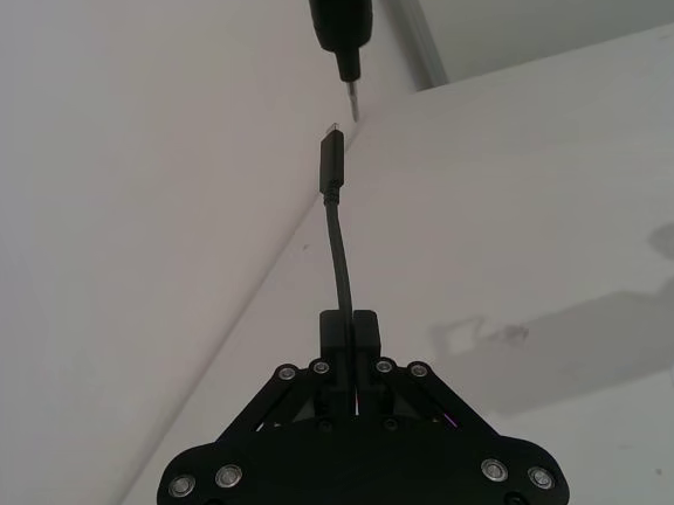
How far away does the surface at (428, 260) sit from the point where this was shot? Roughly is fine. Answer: 44 centimeters.
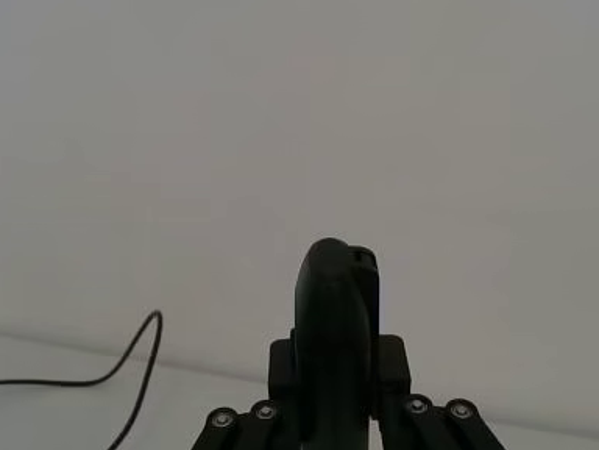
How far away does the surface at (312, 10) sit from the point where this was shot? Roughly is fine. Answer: 44 centimeters.
